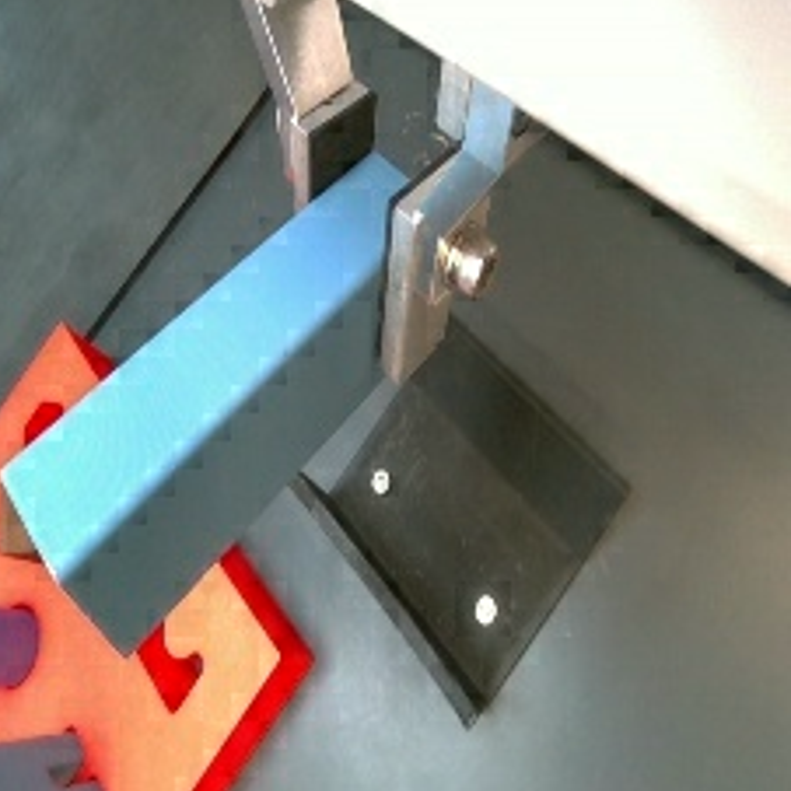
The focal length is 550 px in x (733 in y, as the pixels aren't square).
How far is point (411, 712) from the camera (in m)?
0.286
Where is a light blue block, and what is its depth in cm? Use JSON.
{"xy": [127, 502], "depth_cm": 10.8}
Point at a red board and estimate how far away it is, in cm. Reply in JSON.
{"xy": [166, 733], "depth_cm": 27.2}
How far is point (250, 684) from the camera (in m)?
0.265
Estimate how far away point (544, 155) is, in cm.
33.6
